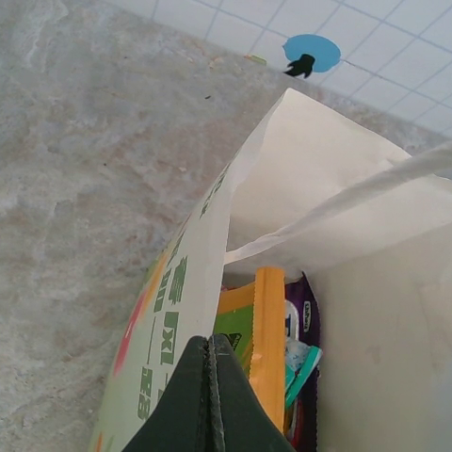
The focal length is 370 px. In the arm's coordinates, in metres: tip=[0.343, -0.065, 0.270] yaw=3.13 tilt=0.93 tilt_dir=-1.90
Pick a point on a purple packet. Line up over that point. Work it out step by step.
Purple packet: at (303, 315)
Spot straight below the gripper: (92, 370)
Offset right in the image ≈ 0.117 m
Offset up in the image ≈ 0.031 m
Image right, in the arm's axes = (cos(yaw), sin(yaw)) = (cos(3.13), sin(3.13)) = (-1.000, 0.012)
Image up, in the arm's axes = (-sin(yaw), cos(yaw)) = (-0.012, -1.000)
Move = offset right · image right + offset up · image up = 0.117 · (-1.000, 0.012) + 0.031 · (-0.012, -1.000) = (-0.117, -0.030) m
Target = tip + move = (0.343, -0.065) + (-0.117, -0.030) = (0.226, -0.095) m
Length of the move = √((-0.117)² + (-0.030)²) = 0.121 m
Lined up to begin with (within 0.02 m)? 0.121 ≥ 0.02, so no
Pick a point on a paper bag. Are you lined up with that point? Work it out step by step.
Paper bag: at (317, 141)
Spot straight below the gripper: (92, 370)
Offset right in the image ≈ 0.058 m
Offset up in the image ≈ 0.089 m
Image right, in the arm's axes = (cos(yaw), sin(yaw)) = (cos(3.13), sin(3.13)) = (-1.000, 0.012)
Image up, in the arm's axes = (-sin(yaw), cos(yaw)) = (-0.012, -1.000)
Move = offset right · image right + offset up · image up = 0.058 · (-1.000, 0.012) + 0.089 · (-0.012, -1.000) = (-0.059, -0.088) m
Target = tip + move = (0.343, -0.065) + (-0.059, -0.088) = (0.284, -0.153) m
Length of the move = √((-0.059)² + (-0.088)²) = 0.106 m
Lined up (within 0.02 m)? 0.106 ≥ 0.02, so no
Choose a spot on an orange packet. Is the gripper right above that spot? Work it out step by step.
Orange packet: at (268, 339)
Spot straight below the gripper: (92, 370)
Offset right in the image ≈ 0.056 m
Offset up in the image ≈ 0.011 m
Image right, in the arm's axes = (cos(yaw), sin(yaw)) = (cos(3.13), sin(3.13)) = (-1.000, 0.012)
Image up, in the arm's axes = (-sin(yaw), cos(yaw)) = (-0.012, -1.000)
Move = offset right · image right + offset up · image up = 0.056 · (-1.000, 0.012) + 0.011 · (-0.012, -1.000) = (-0.056, -0.010) m
Target = tip + move = (0.343, -0.065) + (-0.056, -0.010) = (0.287, -0.075) m
Length of the move = √((-0.056)² + (-0.010)²) = 0.057 m
Lined up (within 0.02 m)? 0.057 ≥ 0.02, so no
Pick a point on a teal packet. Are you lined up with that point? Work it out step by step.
Teal packet: at (303, 367)
Spot straight below the gripper: (92, 370)
Offset right in the image ≈ 0.109 m
Offset up in the image ≈ -0.001 m
Image right, in the arm's axes = (cos(yaw), sin(yaw)) = (cos(3.13), sin(3.13)) = (-1.000, 0.012)
Image up, in the arm's axes = (-sin(yaw), cos(yaw)) = (-0.012, -1.000)
Move = offset right · image right + offset up · image up = 0.109 · (-1.000, 0.012) + (-0.001) · (-0.012, -1.000) = (-0.109, 0.002) m
Target = tip + move = (0.343, -0.065) + (-0.109, 0.002) = (0.234, -0.063) m
Length of the move = √((-0.109)² + 0.002²) = 0.109 m
Lined up (within 0.02 m)? 0.109 ≥ 0.02, so no
